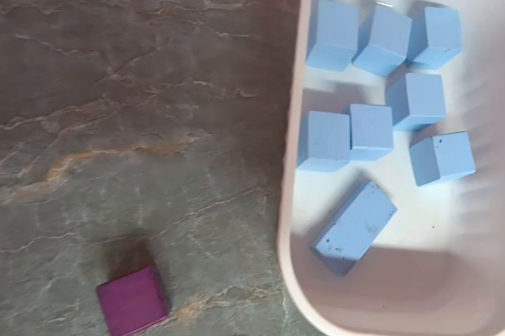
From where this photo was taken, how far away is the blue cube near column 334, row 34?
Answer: 245 millimeters.
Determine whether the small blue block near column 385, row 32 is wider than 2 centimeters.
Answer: yes
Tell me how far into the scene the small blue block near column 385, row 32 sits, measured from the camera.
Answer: I'd estimate 255 millimeters.
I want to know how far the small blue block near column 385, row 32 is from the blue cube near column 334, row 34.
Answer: roughly 38 millimeters
